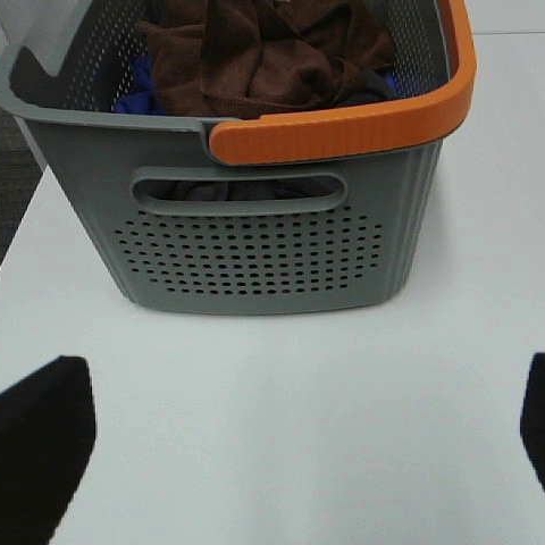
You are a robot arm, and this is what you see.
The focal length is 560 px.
Side of the dark brown towel located at [278, 50] with respect to the end effector: left or right?

left

How far should I advance the hand so its fingertips are level with the dark brown towel located at [278, 50]? Answer in inches. A rough figure will do.

15in

need the TCP aimed at the dark brown towel located at [278, 50], camera frame up or down?

up

